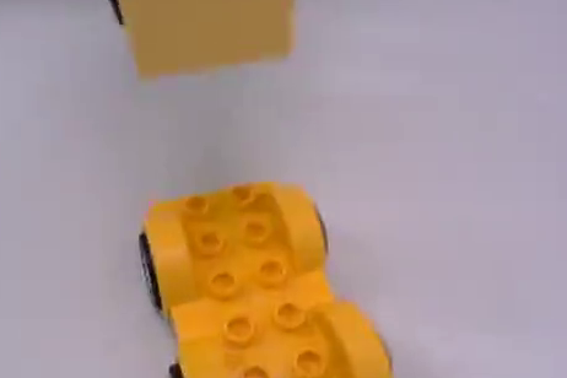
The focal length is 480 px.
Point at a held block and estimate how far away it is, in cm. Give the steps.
Pixel: (209, 19)
Edge pixels: (122, 11), (292, 11)
Apparent span = 292 - 122 = 170 px
Real span ~ 3.1 cm
Depth = focal length * real span / apparent span = 480 * 3.1 / 170 = 8.8 cm
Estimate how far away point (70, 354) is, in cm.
16.2
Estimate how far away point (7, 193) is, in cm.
19.9
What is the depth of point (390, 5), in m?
0.28
